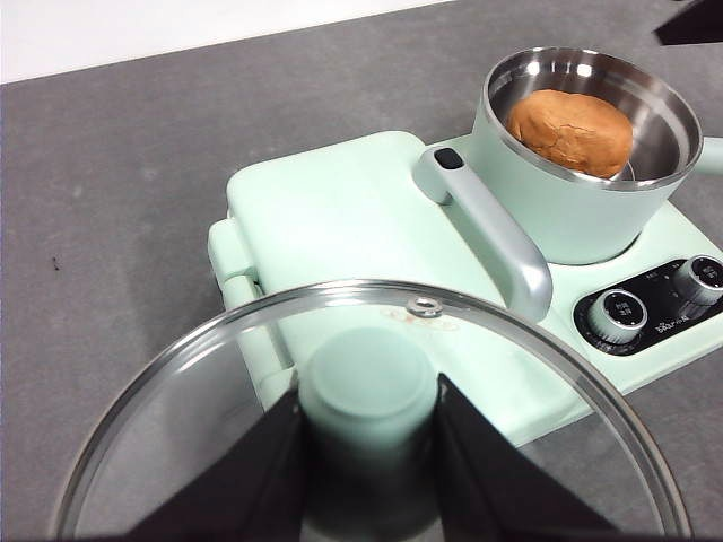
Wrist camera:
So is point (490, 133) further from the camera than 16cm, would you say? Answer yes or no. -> yes
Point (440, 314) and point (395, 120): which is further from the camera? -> point (395, 120)
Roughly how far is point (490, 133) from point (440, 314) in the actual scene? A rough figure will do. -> 21cm
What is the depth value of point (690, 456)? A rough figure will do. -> 37cm
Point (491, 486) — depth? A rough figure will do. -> 8cm
